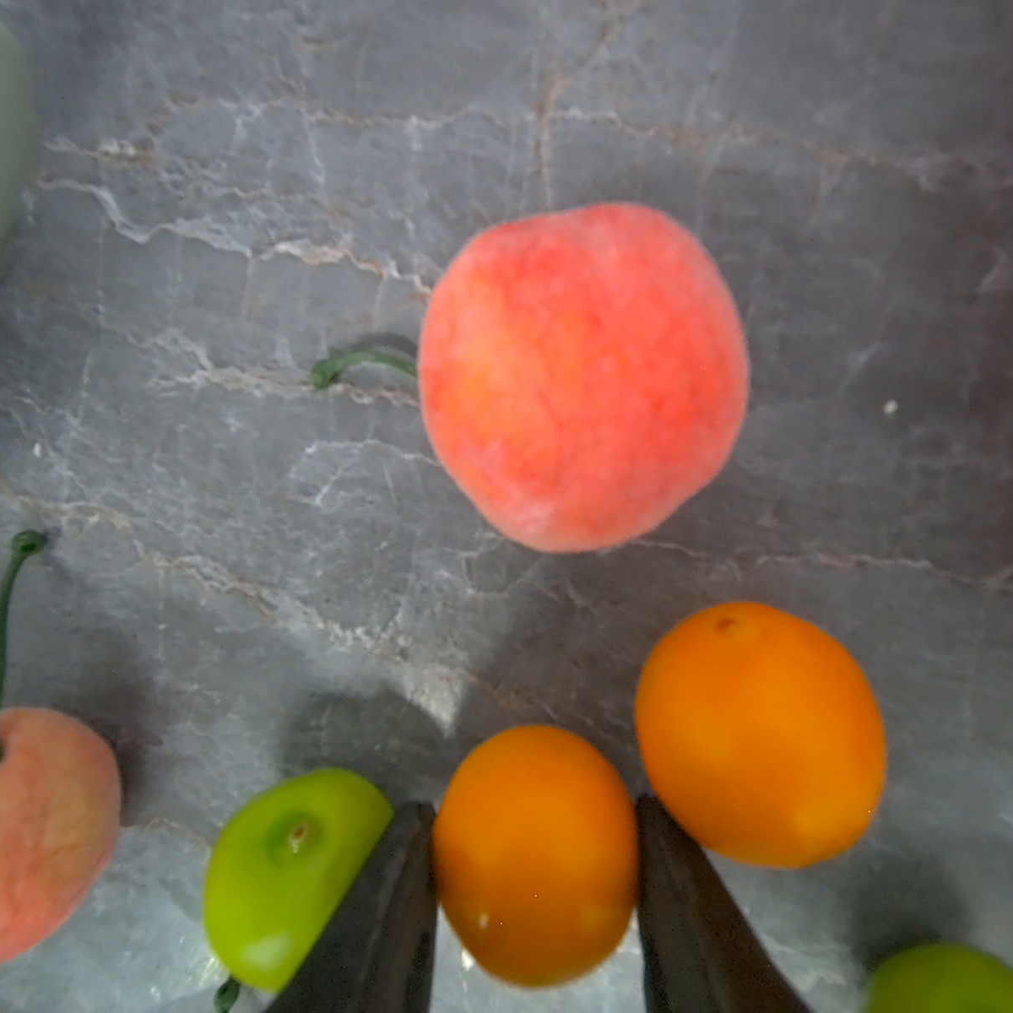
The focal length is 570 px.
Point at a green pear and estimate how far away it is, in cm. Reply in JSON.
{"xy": [283, 868], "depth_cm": 8.7}
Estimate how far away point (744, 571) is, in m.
0.097
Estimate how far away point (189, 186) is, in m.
0.100
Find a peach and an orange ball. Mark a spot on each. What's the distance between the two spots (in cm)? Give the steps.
Peach: pixel (582, 376), depth: about 5.7 cm
Orange ball: pixel (534, 885), depth: about 7.6 cm
Difference across the image: about 6.0 cm
Depth difference = 7.6 - 5.7 = 1.9 cm
Total distance = sqrt(difference across the image^2 + depth difference^2) = sqrt(6.0^2 + 1.9^2) = 6.3 cm
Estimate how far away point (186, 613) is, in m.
0.110
